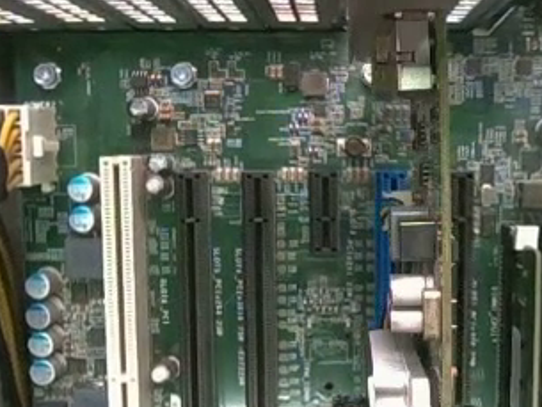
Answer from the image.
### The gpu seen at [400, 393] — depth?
13.1 centimeters

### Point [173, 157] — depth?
22.3 centimeters

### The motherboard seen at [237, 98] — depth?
22.0 centimeters

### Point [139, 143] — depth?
22.4 centimeters

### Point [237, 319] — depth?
22.4 centimeters

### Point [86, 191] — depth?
21.8 centimeters

